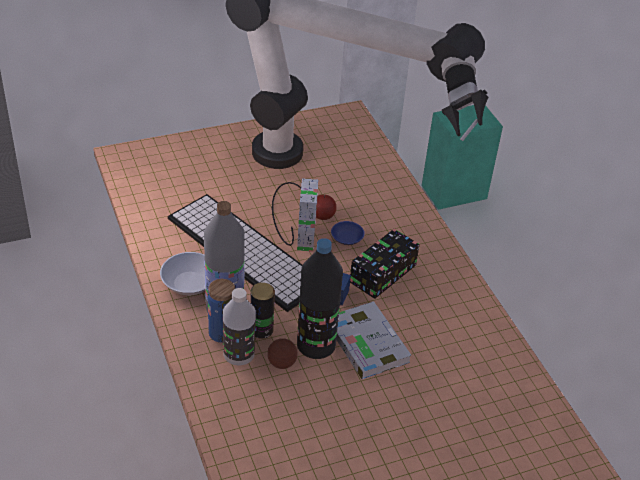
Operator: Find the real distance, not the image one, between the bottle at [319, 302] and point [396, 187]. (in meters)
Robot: around 0.67 meters
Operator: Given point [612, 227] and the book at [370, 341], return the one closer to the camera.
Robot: the book at [370, 341]
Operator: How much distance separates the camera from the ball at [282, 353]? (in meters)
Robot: around 2.21 meters
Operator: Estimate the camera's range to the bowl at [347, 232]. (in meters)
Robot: around 2.59 meters
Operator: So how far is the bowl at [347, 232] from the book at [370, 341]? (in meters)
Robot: around 0.38 meters
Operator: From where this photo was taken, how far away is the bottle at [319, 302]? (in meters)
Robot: around 2.16 meters
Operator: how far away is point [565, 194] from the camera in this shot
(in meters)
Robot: around 4.08 meters
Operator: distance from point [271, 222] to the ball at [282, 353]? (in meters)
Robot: around 0.49 meters
